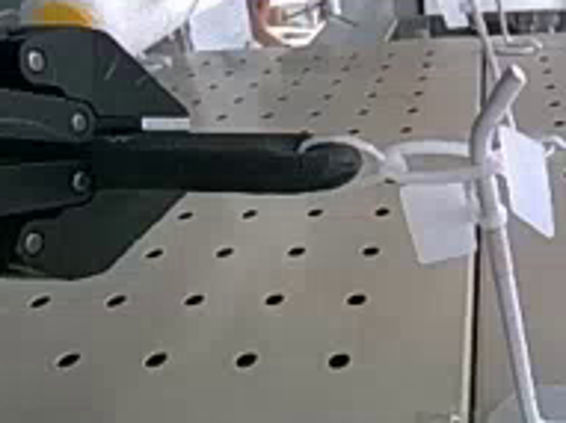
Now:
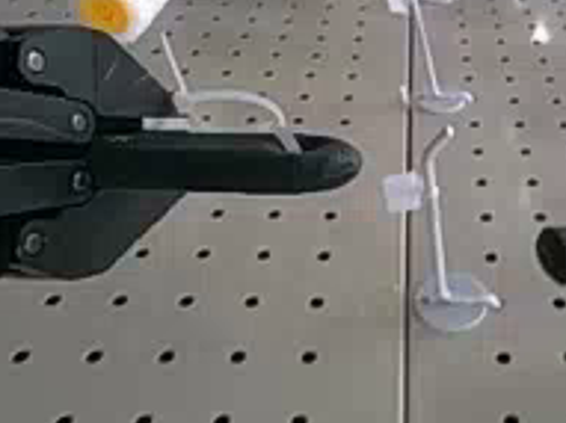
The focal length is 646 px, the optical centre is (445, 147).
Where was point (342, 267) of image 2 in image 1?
[368, 380]
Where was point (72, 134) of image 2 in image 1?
on the gripper
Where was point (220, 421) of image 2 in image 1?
out of view
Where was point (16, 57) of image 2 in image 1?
on the gripper
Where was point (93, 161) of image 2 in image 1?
on the gripper
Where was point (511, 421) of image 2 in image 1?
out of view
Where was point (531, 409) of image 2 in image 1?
out of view
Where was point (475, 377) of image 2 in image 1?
out of view
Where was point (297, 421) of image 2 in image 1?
out of view
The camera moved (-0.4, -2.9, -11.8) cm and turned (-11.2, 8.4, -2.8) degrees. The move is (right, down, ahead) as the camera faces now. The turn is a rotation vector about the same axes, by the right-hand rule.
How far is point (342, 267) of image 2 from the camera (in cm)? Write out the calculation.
In image 1: (368, 380)
Lens distortion: small
Without the rotation = (368, 380) rotated by (11.2, -8.4, 2.8) degrees = (267, 243)
Disparity in x = 267 − 342 = -75 px
Pixels from centre = 267 − 445 = -178 px
Depth = (focal length × move right − pixels from centre × move ahead) ÷ disparity = (646 × (-0.4) − (-178) × (-11.8)) ÷ (-75) = (-258.4 − 2100.4) ÷ (-75) = -2358.8 ÷ (-75) = 31.5 cm
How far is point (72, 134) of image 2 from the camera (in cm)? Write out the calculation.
In image 1: it moves with the camera, so can't triangulate
Depth by eye ≈ 12.0 cm
